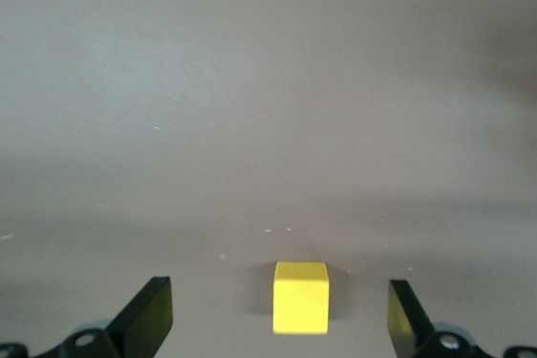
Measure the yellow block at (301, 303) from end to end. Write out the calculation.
True span ≈ 6.5 cm
Endpoints: (301, 262), (301, 333)
Span in pixels = 333 - 262 = 71 px
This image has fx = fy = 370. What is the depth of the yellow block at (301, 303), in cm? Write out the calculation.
Distance = focal length * true span / span in pixels = 370 * 6.5 / 71 = 33.9 cm
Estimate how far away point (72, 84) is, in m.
0.36
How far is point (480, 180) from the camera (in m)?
0.37
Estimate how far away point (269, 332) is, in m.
0.38
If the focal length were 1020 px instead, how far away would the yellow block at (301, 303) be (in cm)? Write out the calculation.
Distance = focal length * true span / span in pixels = 1020 * 6.5 / 71 = 93.4 cm
